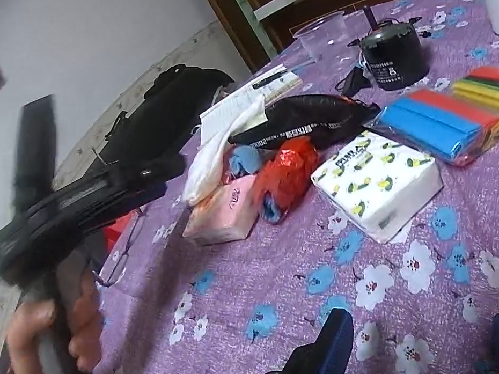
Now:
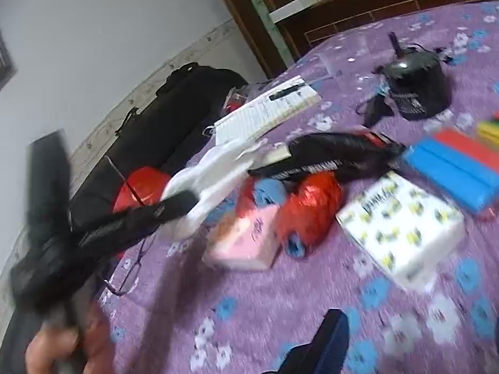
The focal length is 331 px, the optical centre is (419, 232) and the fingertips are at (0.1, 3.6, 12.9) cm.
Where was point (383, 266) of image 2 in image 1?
[355, 216]
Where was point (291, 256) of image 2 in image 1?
[268, 221]
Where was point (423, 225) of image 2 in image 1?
[394, 172]
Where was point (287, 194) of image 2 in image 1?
[264, 161]
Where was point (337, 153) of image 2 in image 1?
[313, 115]
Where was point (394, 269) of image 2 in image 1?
[364, 216]
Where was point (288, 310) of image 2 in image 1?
[264, 275]
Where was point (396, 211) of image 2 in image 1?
[367, 162]
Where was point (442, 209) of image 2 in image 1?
[415, 156]
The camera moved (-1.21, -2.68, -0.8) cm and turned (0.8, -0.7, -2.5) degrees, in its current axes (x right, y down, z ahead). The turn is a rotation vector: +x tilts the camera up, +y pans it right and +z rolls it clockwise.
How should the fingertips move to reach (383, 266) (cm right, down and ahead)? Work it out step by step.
Same point in image 1: (355, 216)
Lens distortion: small
With the camera's turn undone = (355, 216) rotated by (-0.8, 0.7, 2.5) degrees = (360, 218)
Disparity in y = 218 − 266 = -48 px
Pixels from centre = 218 − 232 = -14 px
Depth = (focal length × move down − pixels from centre × move ahead) ÷ disparity = (331 × (-2.68) − (-14) × (-0.8)) ÷ (-48) = (-887.08 − 11.2) ÷ (-48) = -898.28 ÷ (-48) = 18.7 cm
Right of the camera = (x − centre x) × depth ÷ focal length = (383 − 419) × 18.7 ÷ 331 = -2.0 cm
Down from the camera = (y − centre y) × depth ÷ focal length = (266 − 232) × 18.7 ÷ 331 = 1.9 cm
From the fingertips = (right, down, depth) − fingertips = (-2.0, 1.9, 18.7) − (0.1, 3.6, 12.9) = (-2.1, -1.7, 5.8) cm
Between the fingers? no
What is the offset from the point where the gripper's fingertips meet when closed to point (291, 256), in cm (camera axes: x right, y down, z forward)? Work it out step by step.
Same point in image 1: (268, 221)
Lens distortion: large, but it mostly cancels out here
With the camera's turn undone = (268, 221) rotated by (-0.8, 0.7, 2.5) degrees = (273, 219)
Disparity in y = 219 − 256 = -37 px
Pixels from centre = 219 − 232 = -13 px
Depth = (focal length × move down − pixels from centre × move ahead) ÷ disparity = (331 × (-2.68) − (-13) × (-0.8)) ÷ (-37) = (-887.08 − 10.4) ÷ (-37) = -897.48 ÷ (-37) = 24.3 cm
Right of the camera ≈ -9.9 cm
Down from the camera ≈ 1.9 cm
From the fingertips = (right, down, depth) − fingertips = (-9.9, 1.9, 24.3) − (0.1, 3.6, 12.9) = (-10.0, -1.7, 11.4) cm
Between the fingers? no
